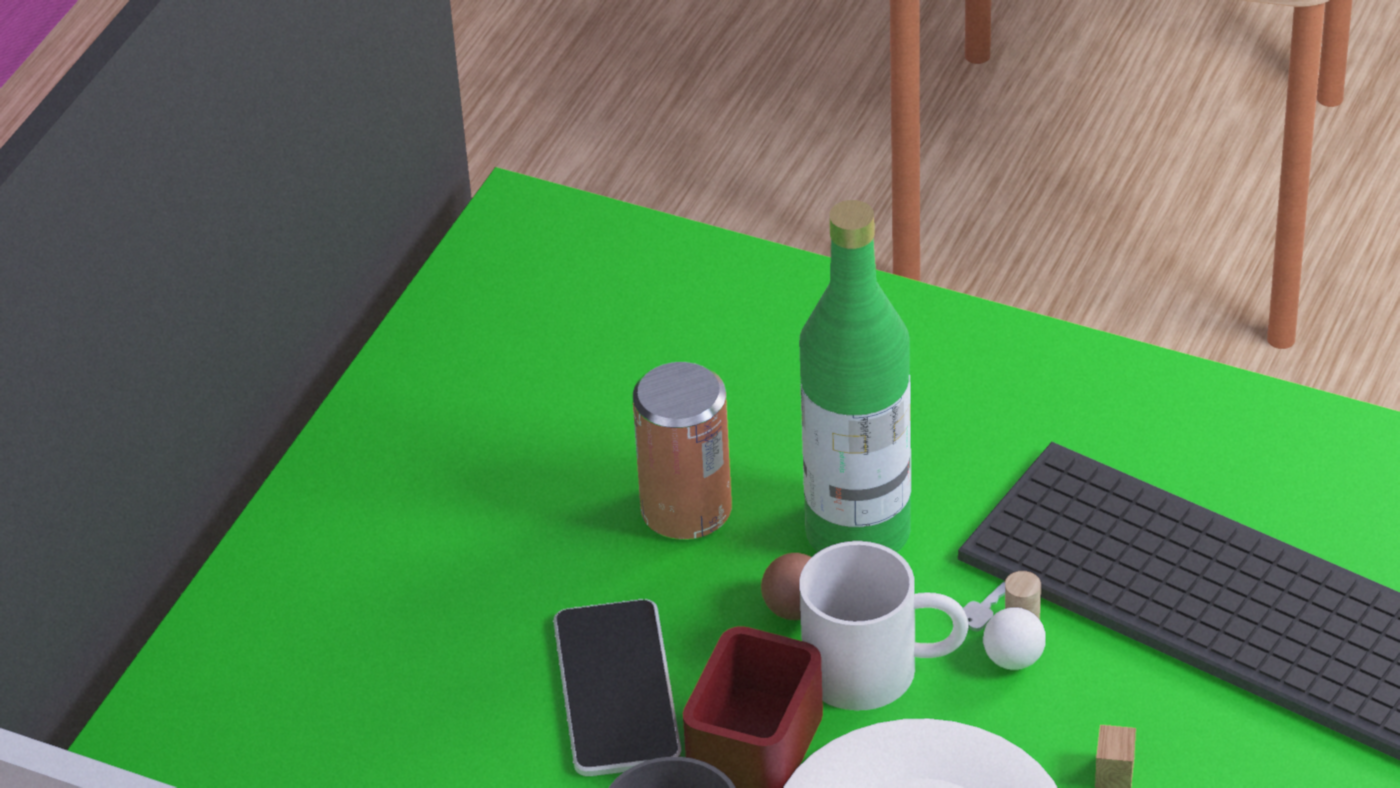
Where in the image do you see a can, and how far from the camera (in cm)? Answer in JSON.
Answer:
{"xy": [682, 450], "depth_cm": 276.8}

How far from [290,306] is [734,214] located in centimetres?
120.2

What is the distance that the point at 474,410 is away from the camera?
2943 mm

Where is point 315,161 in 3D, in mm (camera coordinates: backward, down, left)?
(-2910, -172, 284)

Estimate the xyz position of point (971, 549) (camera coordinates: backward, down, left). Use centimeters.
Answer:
(-279.9, 11.1, -19.3)

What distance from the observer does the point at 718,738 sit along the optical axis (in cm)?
262.8

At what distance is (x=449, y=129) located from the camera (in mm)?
3121

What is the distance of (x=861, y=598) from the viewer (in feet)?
9.00

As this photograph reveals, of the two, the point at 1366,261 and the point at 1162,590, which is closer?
the point at 1162,590

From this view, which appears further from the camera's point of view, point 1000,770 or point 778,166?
point 778,166

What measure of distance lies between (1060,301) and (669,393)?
4.129ft

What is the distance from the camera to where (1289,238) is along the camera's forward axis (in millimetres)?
3801

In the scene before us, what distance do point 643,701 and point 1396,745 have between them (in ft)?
1.68

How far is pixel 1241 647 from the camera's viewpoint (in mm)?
2721

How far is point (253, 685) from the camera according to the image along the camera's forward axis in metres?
2.75

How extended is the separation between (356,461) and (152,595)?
0.597ft

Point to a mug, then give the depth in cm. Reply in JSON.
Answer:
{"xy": [868, 623], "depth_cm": 265.4}

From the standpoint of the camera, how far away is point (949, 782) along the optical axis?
2658 millimetres
